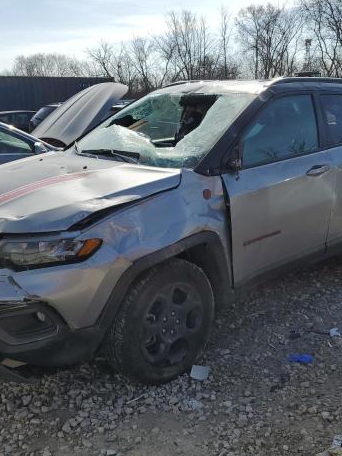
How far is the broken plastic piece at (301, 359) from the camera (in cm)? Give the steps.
Edge pixels: (288, 359), (314, 359)
Physical size ≈ 16.2 cm
Size in the image = 314 - 288 = 26 px
Focal length ≈ 500 px
Distance = focal length × physical size / size in the image = 500 × 16.2 / 26 = 311.5 cm
